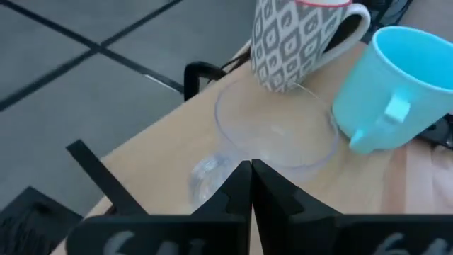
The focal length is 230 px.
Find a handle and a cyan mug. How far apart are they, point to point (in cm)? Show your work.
Handle: pixel (365, 137), depth ≈ 18.4 cm
Cyan mug: pixel (393, 98), depth ≈ 16.5 cm
Difference in the image plane ≈ 3.0 cm
Depth difference = 18.4 − 16.5 = 1.9 cm
Total distance = √(difference in the image plane² + depth difference²) = √(3.0² + 1.9²) = 3.6 cm
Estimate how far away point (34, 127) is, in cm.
132.2
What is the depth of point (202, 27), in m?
2.126
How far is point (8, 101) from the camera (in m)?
1.405
